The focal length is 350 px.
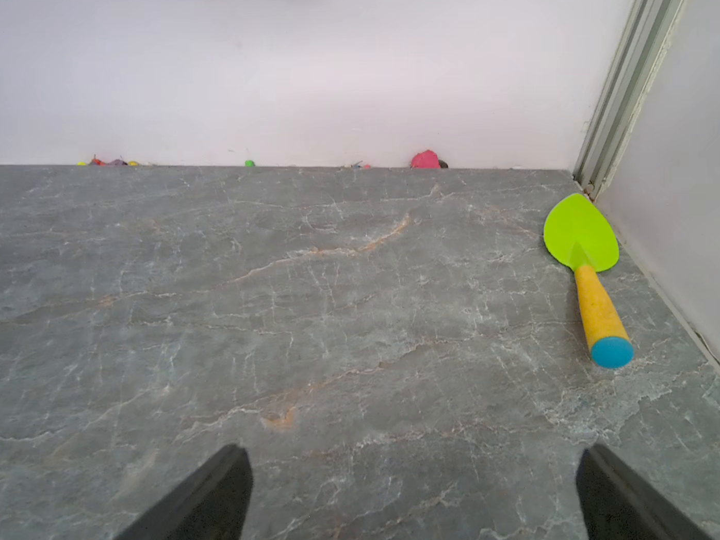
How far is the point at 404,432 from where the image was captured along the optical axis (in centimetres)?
21.2

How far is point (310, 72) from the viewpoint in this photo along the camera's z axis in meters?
0.39

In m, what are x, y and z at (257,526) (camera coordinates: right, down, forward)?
(-0.051, 0.122, 0.187)

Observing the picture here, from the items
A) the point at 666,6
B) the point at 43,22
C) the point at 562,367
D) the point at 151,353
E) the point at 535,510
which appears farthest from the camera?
the point at 43,22

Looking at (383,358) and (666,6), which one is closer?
(383,358)

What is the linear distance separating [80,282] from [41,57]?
24.8 cm

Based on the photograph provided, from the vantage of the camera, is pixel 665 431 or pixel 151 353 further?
pixel 151 353

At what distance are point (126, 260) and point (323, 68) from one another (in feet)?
0.86

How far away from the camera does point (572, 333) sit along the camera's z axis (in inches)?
9.88

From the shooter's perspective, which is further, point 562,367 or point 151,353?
point 151,353

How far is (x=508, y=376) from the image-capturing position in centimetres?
23.1

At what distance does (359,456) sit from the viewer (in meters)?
0.20

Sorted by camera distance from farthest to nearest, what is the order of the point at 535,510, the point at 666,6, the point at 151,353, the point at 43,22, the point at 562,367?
the point at 43,22 → the point at 666,6 → the point at 151,353 → the point at 562,367 → the point at 535,510

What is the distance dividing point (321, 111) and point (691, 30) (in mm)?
396

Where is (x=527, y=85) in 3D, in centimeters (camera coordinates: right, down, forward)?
(19.6, -20.0, 37.9)

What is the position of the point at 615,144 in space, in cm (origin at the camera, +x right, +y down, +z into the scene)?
(32.7, -15.1, 40.0)

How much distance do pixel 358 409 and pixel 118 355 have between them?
6.85 inches

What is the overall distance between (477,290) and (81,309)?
1.032ft

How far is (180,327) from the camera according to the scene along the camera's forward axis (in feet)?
0.93

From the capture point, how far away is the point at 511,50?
36.0 centimetres

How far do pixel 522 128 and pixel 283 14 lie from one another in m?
0.29

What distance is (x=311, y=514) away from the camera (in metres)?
0.19

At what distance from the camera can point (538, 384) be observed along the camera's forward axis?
0.22m
